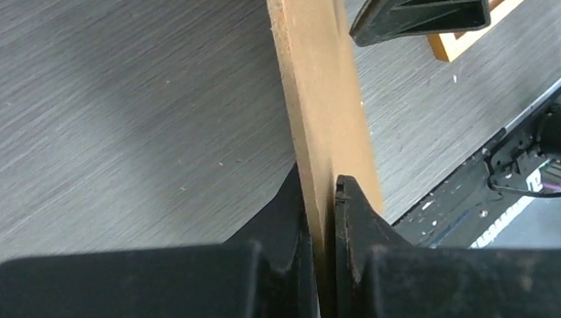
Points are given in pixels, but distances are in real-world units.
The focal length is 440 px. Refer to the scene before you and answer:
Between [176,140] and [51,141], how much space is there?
0.081 m

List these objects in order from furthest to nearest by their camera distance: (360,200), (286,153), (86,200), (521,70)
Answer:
(521,70), (286,153), (86,200), (360,200)

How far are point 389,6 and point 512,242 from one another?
45.6cm

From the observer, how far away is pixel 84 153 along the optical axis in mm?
330

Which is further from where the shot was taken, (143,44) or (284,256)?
(143,44)

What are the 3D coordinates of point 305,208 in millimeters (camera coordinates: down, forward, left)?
(11, 104, -6)

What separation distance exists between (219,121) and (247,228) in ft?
0.888

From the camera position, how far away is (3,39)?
11.39 inches

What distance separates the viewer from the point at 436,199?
1.584ft

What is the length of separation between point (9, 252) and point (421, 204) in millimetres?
367

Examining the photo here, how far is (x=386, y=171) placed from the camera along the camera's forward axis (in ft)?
1.451

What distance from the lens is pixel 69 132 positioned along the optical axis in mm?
322

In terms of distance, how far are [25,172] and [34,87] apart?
58mm

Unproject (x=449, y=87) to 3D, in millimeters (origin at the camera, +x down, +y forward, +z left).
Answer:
(-74, 440, -177)

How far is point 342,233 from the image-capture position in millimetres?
92

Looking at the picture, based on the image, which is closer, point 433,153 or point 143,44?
point 143,44

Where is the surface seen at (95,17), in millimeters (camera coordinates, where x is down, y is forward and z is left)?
(-93, 303, 120)

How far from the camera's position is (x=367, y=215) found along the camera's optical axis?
99mm

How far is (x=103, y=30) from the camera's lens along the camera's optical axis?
30.7cm

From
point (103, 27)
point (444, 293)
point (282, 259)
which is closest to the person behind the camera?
point (444, 293)

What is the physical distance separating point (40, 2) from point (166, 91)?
0.094 metres

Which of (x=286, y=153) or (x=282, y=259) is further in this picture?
(x=286, y=153)

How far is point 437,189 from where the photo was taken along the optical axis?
0.479 meters
